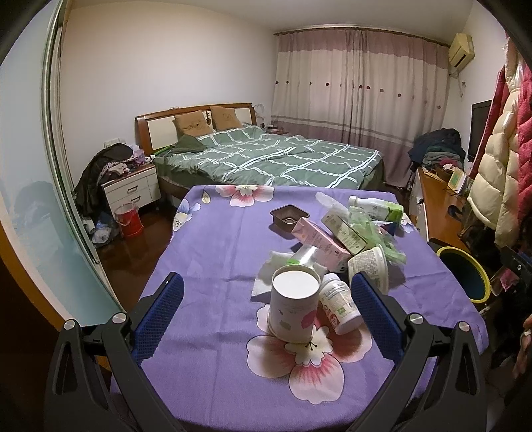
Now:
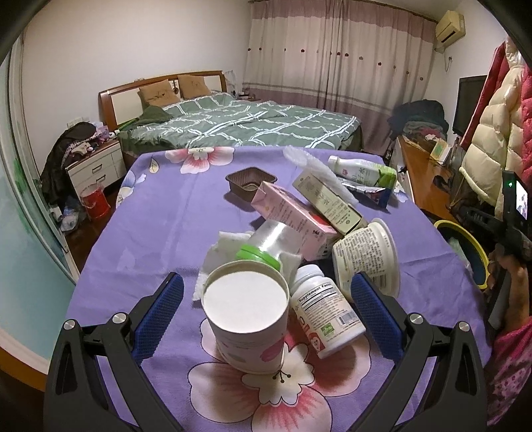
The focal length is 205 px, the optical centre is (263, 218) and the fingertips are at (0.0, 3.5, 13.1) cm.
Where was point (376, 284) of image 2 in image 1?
[374, 284]
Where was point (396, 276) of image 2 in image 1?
[386, 280]
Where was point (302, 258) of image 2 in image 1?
[327, 269]
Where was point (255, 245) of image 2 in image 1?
[296, 259]
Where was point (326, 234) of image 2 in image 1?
[343, 253]
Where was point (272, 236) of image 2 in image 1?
[307, 255]
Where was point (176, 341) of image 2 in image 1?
[239, 321]
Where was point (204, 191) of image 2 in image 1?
[252, 222]
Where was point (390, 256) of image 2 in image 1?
[383, 266]
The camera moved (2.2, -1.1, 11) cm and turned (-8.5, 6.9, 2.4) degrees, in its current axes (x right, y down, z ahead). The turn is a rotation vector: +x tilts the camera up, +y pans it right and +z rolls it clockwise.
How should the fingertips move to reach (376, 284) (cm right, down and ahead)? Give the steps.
In image 1: (374, 284)
Lens distortion: too large to triangulate
Depth by eye ≈ 14.9 cm
Right of the camera ≈ 9.6 cm
Down from the camera ≈ 5.6 cm
From the fingertips = (right, down, depth) - fingertips = (9.6, 5.6, 14.9) - (0.0, 3.5, 13.1) = (9.6, 2.1, 1.8) cm
Between the fingers? no
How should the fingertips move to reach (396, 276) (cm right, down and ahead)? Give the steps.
In image 1: (386, 280)
Lens distortion: too large to triangulate
Depth by eye ≈ 14.1 cm
Right of the camera ≈ 11.2 cm
Down from the camera ≈ 4.9 cm
From the fingertips = (right, down, depth) - fingertips = (11.2, 4.9, 14.1) - (0.0, 3.5, 13.1) = (11.2, 1.4, 1.0) cm
Between the fingers? no
